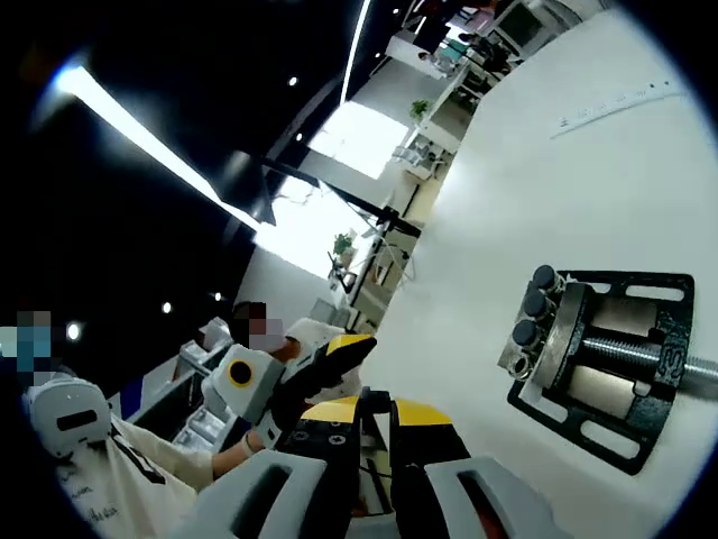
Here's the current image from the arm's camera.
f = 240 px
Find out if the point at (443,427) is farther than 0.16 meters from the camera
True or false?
False
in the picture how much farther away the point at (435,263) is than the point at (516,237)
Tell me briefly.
by 0.23 meters
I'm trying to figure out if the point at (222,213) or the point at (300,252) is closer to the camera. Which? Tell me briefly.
The point at (222,213), by the look of it.
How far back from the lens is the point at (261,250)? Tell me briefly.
About 3.74 meters.
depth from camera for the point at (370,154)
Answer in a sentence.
I'd say 4.06 meters.
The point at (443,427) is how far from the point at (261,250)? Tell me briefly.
Roughly 4.16 meters in a straight line.
